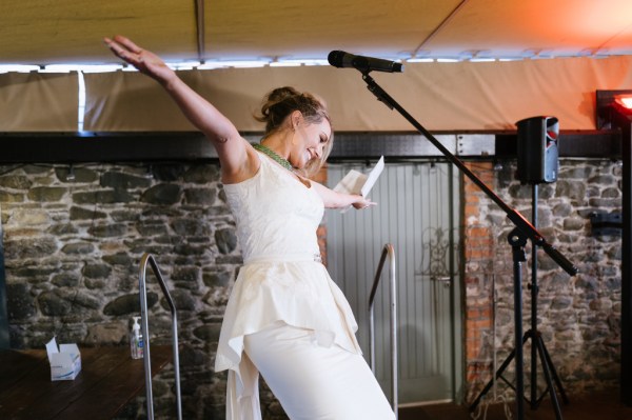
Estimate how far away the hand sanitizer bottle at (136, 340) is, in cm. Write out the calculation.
Endpoints: (134, 316), (137, 359)
True span ≈ 29.3 cm
Span in the image = √((137 - 134)² + (359 - 316)²) = 43 px
Focal length ≈ 440 px
Depth = focal length · true span / span in the image = 440 · 29.3 / 43 = 299.8 cm
